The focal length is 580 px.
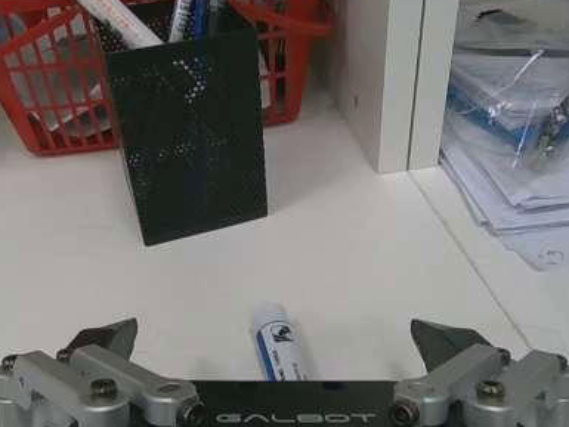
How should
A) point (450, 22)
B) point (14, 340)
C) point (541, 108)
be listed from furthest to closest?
point (541, 108), point (450, 22), point (14, 340)

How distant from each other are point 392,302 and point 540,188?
0.364ft

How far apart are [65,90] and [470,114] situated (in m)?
0.253

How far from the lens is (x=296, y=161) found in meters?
0.374

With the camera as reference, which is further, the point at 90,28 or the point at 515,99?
the point at 515,99

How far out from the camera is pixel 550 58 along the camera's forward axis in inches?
14.67

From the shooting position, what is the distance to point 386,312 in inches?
10.54

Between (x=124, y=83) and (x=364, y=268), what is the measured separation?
0.146m

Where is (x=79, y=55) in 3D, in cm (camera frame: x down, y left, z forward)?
(-9.5, 12.3, 33.7)

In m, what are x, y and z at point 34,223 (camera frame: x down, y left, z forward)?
(0.006, 0.147, 0.331)

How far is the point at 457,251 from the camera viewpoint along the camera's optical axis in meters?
0.299

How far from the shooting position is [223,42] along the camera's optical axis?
0.859 ft

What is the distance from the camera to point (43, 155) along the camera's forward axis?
1.291ft

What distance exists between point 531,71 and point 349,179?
0.132 meters

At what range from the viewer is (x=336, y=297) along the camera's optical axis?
277 millimetres

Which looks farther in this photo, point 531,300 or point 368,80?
point 368,80

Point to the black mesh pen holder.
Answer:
[188,127]

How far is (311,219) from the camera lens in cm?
32.5
